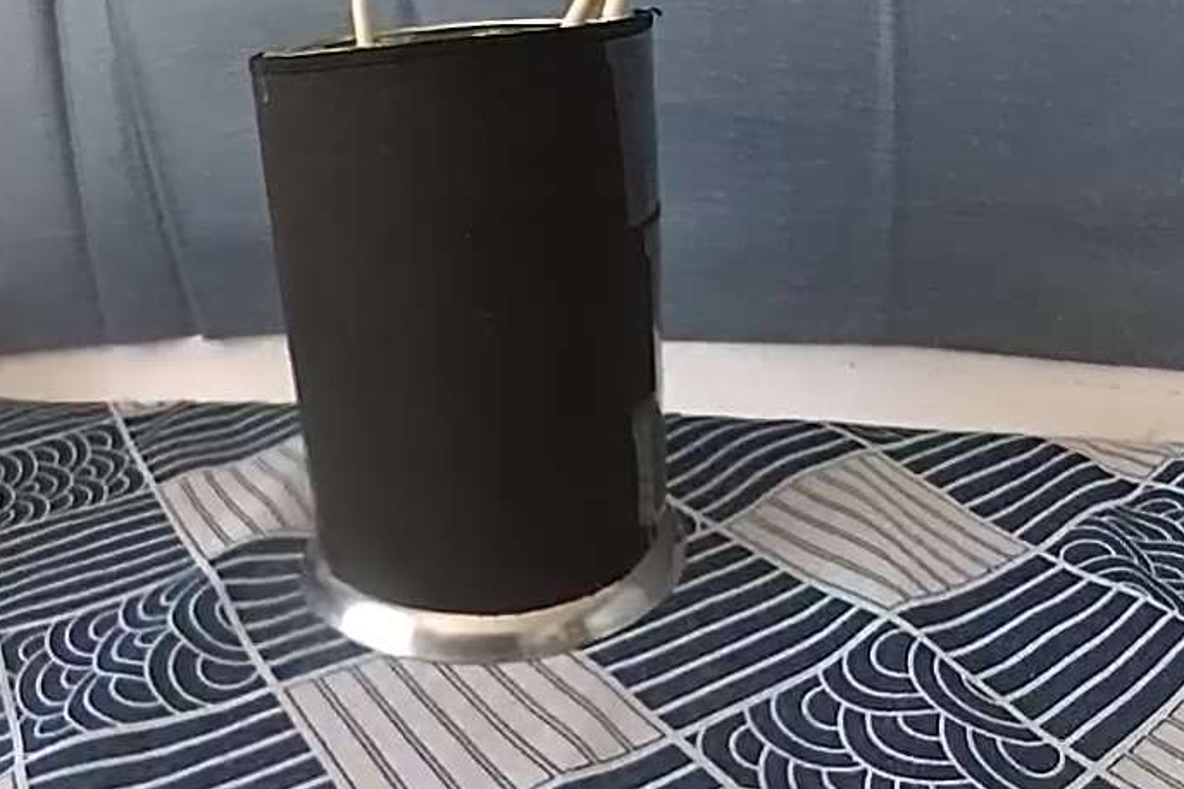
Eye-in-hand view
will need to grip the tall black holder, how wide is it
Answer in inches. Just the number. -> 3.8
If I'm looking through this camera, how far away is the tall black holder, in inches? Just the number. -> 9.2
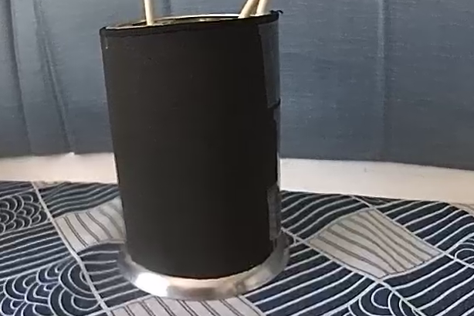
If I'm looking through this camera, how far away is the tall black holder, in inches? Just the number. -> 9.2
